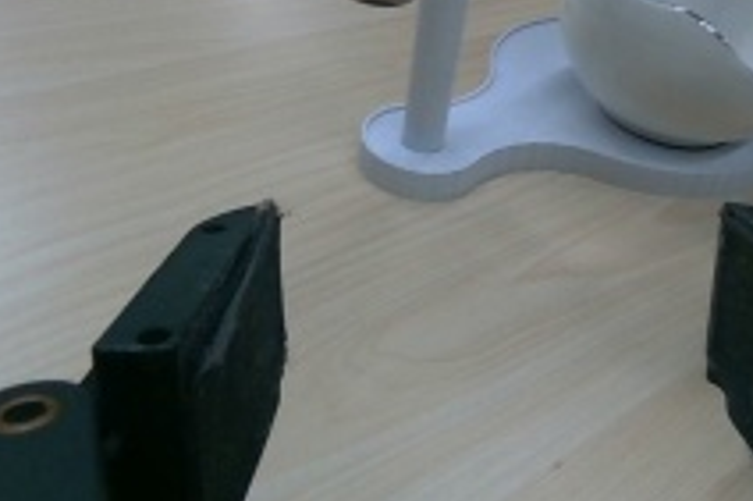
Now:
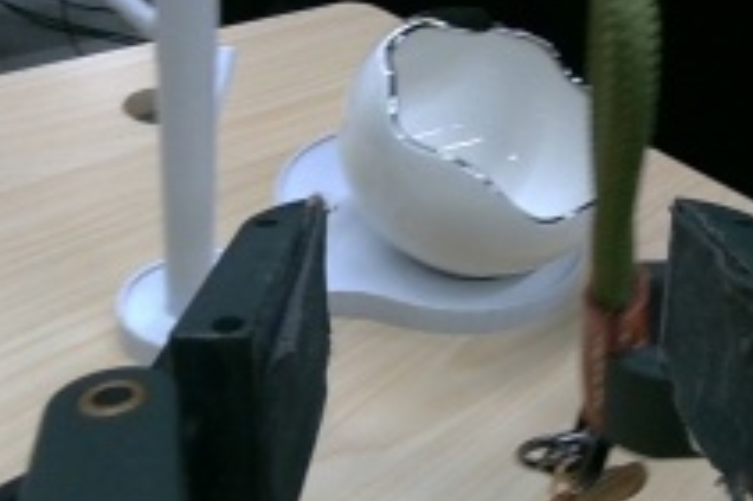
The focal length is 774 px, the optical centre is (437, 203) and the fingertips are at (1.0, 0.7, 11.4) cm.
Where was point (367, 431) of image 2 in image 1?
[583, 261]
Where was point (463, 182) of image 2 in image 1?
[693, 36]
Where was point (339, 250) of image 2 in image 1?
[552, 112]
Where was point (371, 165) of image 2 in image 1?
[595, 28]
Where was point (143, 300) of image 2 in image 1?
[382, 135]
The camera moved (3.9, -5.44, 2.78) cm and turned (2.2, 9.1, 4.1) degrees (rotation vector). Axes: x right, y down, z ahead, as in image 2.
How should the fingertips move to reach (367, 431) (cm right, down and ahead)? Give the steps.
Same point in image 1: (583, 261)
Lens distortion: small
Without the rotation = (583, 261) rotated by (-2.2, -9.1, -4.1) degrees = (463, 284)
Parallax in y = 284 - 431 = -147 px
Pixels from centre = 284 - 203 = 81 px
Depth = (focal length * move down - pixels from centre * move ahead) / parallax = (774 * (-5.44) - 81 * 2.78) / (-147) = (-4210.56 - 225.18) / (-147) = -4435.74 / (-147) = 30.2 cm
Right of the camera = (x - centre x) * depth / focal length = (367 - 437) * 30.2 / 774 = -2.7 cm
Down from the camera = (y - centre y) * depth / focal length = (431 - 203) * 30.2 / 774 = 8.9 cm
From the fingertips = (right, down, depth) - fingertips = (-2.7, 8.9, 30.2) - (1.0, 0.7, 11.4) = (-3.7, 8.2, 18.8) cm
Would the fingertips close on that exact spot? no
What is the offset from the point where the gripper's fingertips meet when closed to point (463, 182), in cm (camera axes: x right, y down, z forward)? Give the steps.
Same point in image 1: (693, 36)
Lens distortion: small
Without the rotation = (693, 36) rotated by (-2.2, -9.1, -4.1) degrees = (550, 60)
Parallax in y = 60 - 182 = -122 px
Pixels from centre = 60 - 203 = -143 px
Depth = (focal length * move down - pixels from centre * move ahead) / parallax = (774 * (-5.44) - (-143) * 2.78) / (-122) = (-4210.56 - (-397.54)) / (-122) = -3813.02 / (-122) = 31.3 cm
Right of the camera = (x - centre x) * depth / focal length = (463 - 437) * 31.3 / 774 = 1.1 cm
Down from the camera = (y - centre y) * depth / focal length = (182 - 203) * 31.3 / 774 = -0.8 cm
From the fingertips = (right, down, depth) - fingertips = (1.1, -0.8, 31.3) - (1.0, 0.7, 11.4) = (0.1, -1.5, 19.9) cm
Would the fingertips close on that exact spot? no
